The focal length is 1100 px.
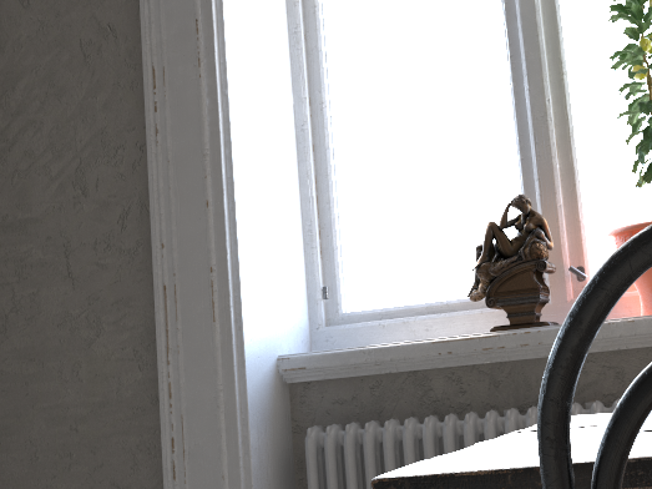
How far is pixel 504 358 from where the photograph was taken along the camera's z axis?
8.42ft

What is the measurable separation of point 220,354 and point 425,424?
500 millimetres

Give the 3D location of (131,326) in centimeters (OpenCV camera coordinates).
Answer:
(-46, 19, 275)

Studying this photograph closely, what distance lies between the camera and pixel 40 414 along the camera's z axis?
2831 mm

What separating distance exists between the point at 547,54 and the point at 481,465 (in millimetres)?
1929

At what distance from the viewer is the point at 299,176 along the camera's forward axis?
3.01 meters

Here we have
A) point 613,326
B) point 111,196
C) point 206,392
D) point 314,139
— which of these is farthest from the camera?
point 314,139

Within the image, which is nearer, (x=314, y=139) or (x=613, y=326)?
(x=613, y=326)

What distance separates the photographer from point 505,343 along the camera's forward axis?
2.53 metres

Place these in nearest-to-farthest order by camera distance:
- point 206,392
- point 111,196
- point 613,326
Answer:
point 613,326 < point 206,392 < point 111,196

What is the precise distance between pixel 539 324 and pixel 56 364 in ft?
3.87

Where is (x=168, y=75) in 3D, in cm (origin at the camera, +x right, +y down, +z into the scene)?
(-38, -41, 274)

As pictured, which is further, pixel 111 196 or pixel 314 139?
pixel 314 139

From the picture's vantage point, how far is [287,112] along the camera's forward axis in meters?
2.99

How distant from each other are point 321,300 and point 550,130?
76 centimetres

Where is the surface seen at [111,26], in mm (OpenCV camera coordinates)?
(-533, -548, 2854)

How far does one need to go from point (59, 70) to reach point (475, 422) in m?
1.38

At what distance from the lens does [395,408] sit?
2689 mm

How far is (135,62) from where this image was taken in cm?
282

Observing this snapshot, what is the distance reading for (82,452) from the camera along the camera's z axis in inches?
109

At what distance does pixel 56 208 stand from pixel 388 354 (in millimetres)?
912

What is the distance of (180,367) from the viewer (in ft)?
8.70

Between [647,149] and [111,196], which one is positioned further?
[111,196]
